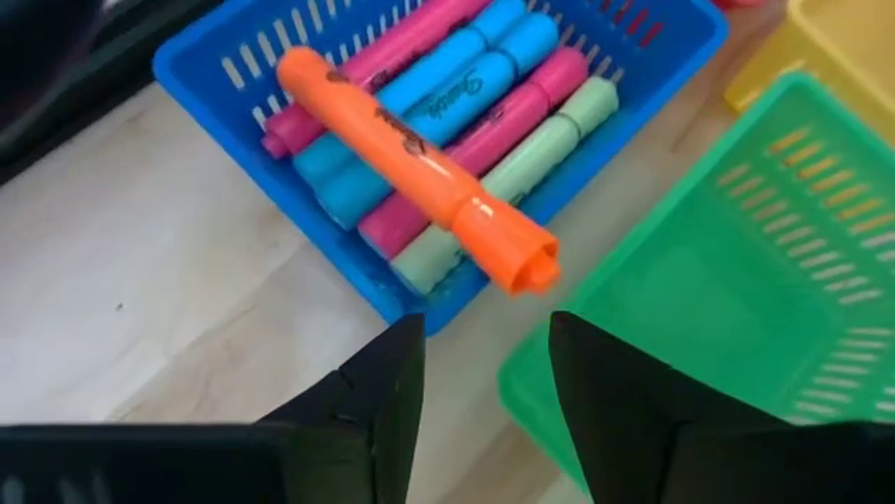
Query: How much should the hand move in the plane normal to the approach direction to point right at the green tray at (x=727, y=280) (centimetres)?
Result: Move the gripper 11 cm right and 2 cm down.
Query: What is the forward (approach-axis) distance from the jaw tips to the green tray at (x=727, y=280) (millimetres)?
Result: 82 mm from the fingertips.
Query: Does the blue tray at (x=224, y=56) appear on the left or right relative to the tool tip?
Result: Easy: left.
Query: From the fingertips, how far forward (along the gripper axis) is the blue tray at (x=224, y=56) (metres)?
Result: Approximately 0.06 m.
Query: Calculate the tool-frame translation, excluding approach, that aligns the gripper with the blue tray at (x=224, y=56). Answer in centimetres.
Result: To center the blue tray at (x=224, y=56) on the tool axis, the gripper moves 8 cm left and 7 cm up.
